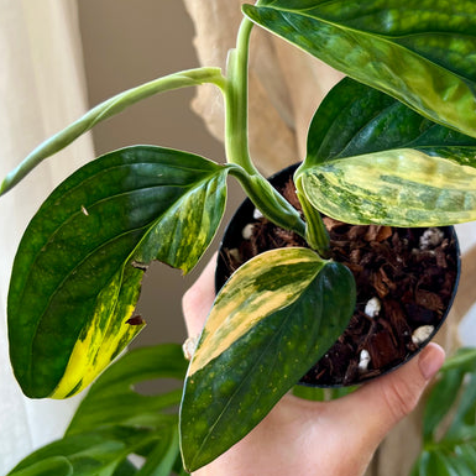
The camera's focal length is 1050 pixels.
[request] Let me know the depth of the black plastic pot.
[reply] Around 49.6 cm.
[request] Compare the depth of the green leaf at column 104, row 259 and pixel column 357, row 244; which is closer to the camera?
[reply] The green leaf at column 104, row 259.
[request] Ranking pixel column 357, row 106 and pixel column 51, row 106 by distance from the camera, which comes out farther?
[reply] Pixel column 51, row 106.
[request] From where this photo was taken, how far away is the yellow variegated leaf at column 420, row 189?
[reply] Around 39.7 cm.
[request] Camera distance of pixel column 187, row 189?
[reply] Around 41.8 cm.
